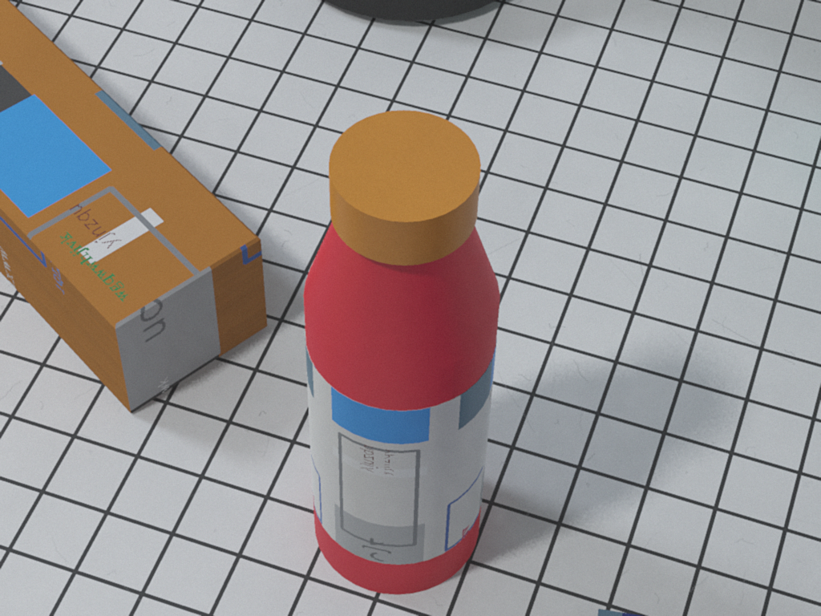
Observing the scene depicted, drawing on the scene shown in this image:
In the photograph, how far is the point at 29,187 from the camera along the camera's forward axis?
1.539 feet

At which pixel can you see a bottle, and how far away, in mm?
(400,354), 363 mm

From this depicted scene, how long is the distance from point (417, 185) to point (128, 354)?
0.14 m

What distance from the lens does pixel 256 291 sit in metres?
0.47

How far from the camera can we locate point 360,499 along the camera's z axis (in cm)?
40.7

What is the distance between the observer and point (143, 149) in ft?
1.57

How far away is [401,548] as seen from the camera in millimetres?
421

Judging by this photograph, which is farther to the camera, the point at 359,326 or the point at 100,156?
the point at 100,156

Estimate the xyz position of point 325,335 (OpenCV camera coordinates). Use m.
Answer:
(-0.018, 0.006, 0.369)

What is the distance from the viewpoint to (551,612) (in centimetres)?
43.6

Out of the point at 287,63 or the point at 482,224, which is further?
the point at 287,63

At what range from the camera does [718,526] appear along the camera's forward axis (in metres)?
0.45

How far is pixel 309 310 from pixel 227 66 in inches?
7.86

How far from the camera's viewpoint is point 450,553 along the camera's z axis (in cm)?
43.2

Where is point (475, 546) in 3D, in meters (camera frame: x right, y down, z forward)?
(0.016, 0.061, 0.448)

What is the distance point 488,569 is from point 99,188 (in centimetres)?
14.4

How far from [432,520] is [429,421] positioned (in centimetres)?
4.2

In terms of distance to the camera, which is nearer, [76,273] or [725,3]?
[76,273]
